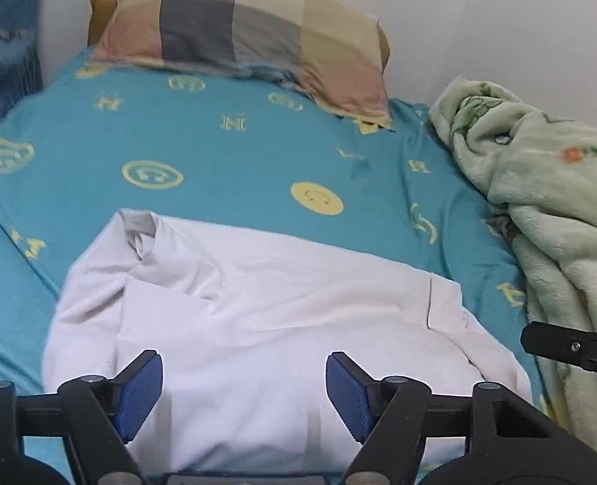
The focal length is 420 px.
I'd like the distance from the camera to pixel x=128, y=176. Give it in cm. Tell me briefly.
Pixel x=128, y=176 lies at roughly 47.0 centimetres from the camera.
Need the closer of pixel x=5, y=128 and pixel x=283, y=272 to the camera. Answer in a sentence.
Checking pixel x=5, y=128 against pixel x=283, y=272, the one with less depth is pixel x=283, y=272.
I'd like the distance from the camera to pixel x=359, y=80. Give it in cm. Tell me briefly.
The distance from the camera to pixel x=359, y=80 is 97.8 centimetres.
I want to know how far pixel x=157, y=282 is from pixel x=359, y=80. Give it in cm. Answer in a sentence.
A string stretched from pixel x=157, y=282 to pixel x=359, y=80 would measure 84.2 centimetres.
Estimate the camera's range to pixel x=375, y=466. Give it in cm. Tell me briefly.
The z-distance from the camera to pixel x=375, y=466 is 6.6 centimetres.
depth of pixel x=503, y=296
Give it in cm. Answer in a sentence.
The distance between the camera and pixel x=503, y=296 comes out to 52.3 centimetres.
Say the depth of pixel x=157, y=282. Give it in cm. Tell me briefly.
The distance from the camera to pixel x=157, y=282 is 30.0 centimetres.
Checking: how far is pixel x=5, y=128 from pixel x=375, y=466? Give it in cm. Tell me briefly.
The distance separating pixel x=5, y=128 and pixel x=375, y=466 is roughly 61.8 centimetres.
